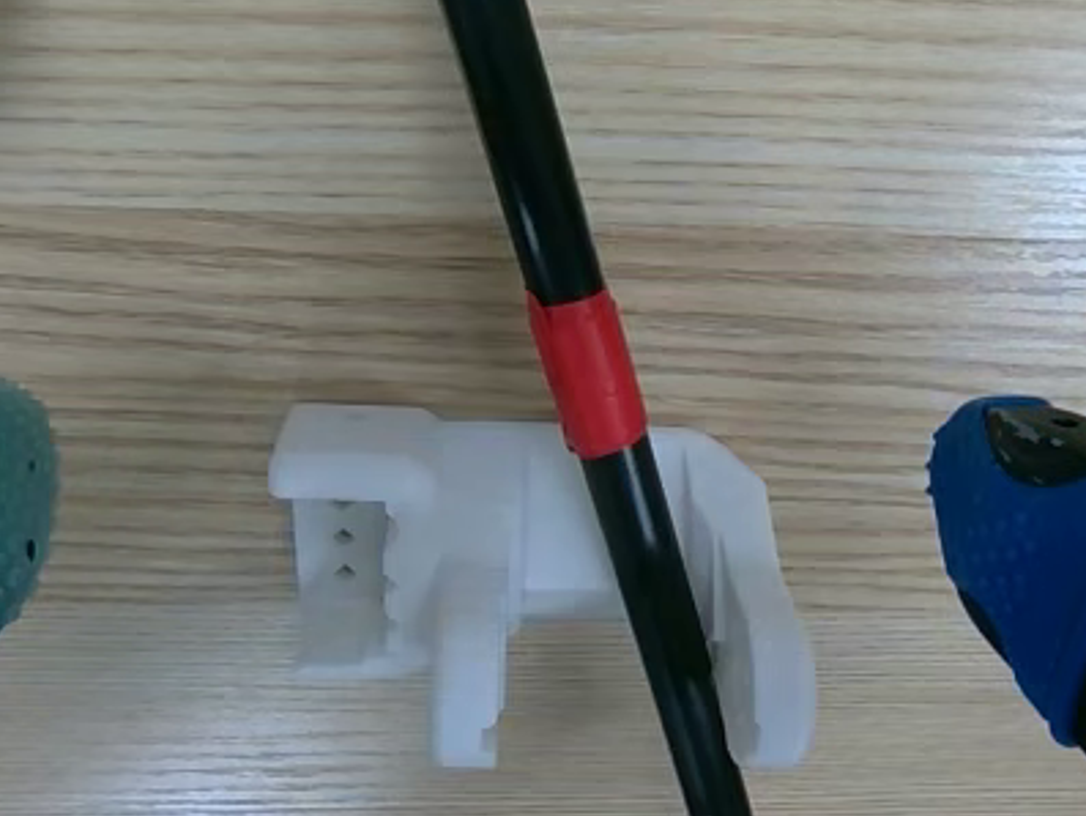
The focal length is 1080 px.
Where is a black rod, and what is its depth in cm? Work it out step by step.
Pixel: (518, 154)
Edges: (533, 339), (617, 314)
Span in the image = sqrt((617 - 533)**2 + (339 - 314)**2) = 88 px
Actual span ~ 1.3 cm
Depth = focal length * actual span / span in the image = 1080 * 1.3 / 88 = 16.0 cm
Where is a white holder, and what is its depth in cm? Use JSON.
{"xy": [518, 590], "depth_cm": 18.2}
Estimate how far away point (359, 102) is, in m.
0.17
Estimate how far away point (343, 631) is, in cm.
19.9
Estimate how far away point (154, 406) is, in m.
0.19
